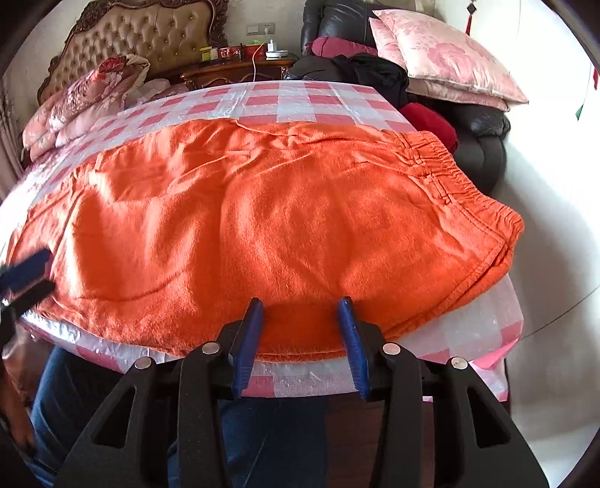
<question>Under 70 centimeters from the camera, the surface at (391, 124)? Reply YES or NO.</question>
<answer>YES</answer>
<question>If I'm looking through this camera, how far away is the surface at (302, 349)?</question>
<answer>11.7 centimeters</answer>
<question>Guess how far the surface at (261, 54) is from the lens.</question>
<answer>90.0 centimeters</answer>
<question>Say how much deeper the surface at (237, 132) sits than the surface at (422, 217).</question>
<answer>6.0 centimeters</answer>
